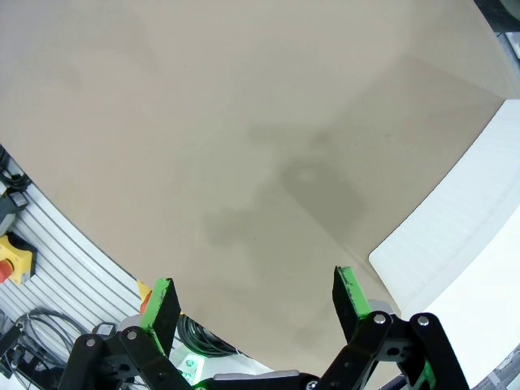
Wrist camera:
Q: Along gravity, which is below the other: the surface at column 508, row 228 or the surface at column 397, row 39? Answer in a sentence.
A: The surface at column 397, row 39 is lower.
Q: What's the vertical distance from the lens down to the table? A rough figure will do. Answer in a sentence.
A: It's 31 cm up.
